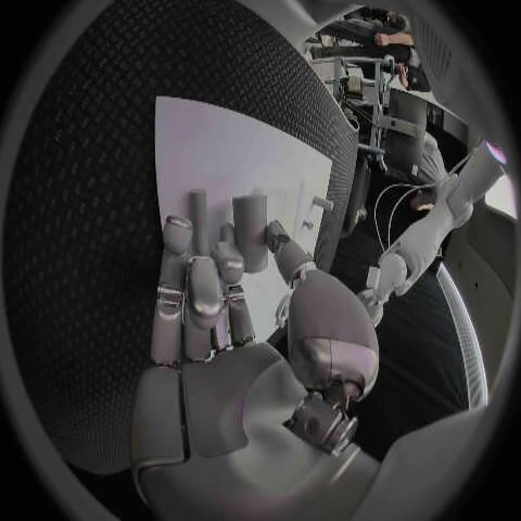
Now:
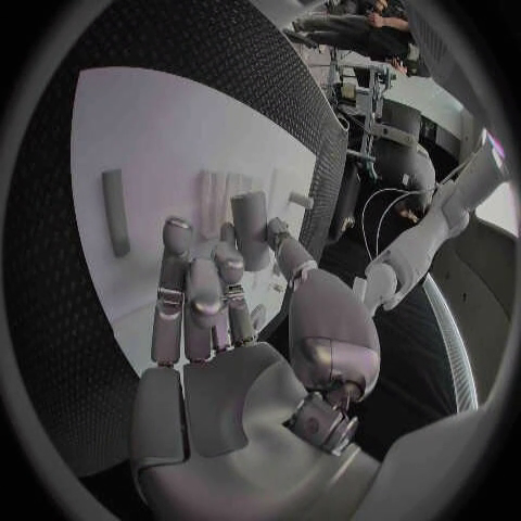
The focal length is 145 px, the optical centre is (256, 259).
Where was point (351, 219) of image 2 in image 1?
[362, 211]
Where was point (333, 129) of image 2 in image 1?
[344, 131]
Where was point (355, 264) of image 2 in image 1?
[369, 255]
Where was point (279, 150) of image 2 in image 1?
[304, 163]
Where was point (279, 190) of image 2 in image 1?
[304, 196]
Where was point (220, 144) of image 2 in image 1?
[265, 166]
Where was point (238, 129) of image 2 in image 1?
[276, 152]
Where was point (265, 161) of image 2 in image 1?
[294, 174]
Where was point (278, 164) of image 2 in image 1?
[303, 175]
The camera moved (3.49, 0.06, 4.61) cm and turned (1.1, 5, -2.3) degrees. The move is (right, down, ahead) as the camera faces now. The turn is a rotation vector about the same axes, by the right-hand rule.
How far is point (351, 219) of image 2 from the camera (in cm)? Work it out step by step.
In image 1: (362, 211)
Lens distortion: too large to triangulate
Depth ≈ 127.3 cm
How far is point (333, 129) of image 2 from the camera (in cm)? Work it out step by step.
In image 1: (344, 131)
Lens distortion: too large to triangulate
Depth ≈ 32.3 cm
